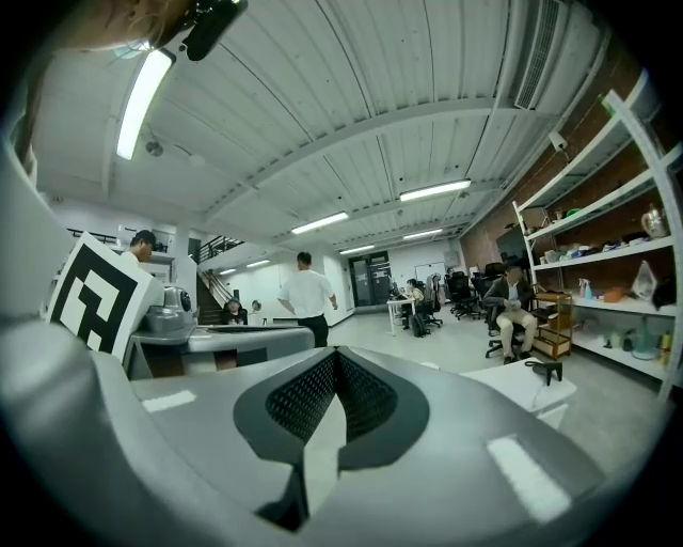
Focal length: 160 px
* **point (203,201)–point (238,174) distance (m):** 0.98
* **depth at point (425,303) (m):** 3.34
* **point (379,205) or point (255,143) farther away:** point (379,205)
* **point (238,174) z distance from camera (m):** 1.86
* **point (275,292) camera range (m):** 5.50
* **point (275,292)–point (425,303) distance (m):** 4.70
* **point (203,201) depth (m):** 2.16
